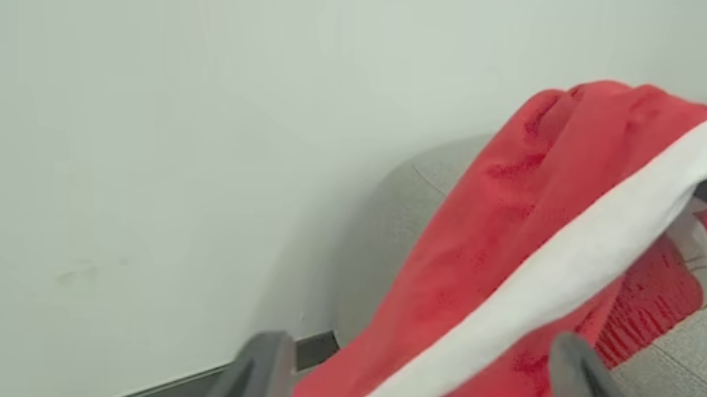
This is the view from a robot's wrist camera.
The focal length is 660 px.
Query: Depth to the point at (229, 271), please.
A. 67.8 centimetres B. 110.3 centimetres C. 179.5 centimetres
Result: A.
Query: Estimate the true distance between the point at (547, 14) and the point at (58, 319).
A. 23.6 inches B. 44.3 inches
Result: A.
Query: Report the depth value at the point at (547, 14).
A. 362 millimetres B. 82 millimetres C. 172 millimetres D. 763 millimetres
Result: D.
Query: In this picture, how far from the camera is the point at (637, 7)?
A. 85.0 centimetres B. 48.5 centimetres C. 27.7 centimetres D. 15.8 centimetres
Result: A.
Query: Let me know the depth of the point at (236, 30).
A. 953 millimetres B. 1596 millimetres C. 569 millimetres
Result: C.
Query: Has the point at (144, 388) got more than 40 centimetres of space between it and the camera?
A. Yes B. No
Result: A.
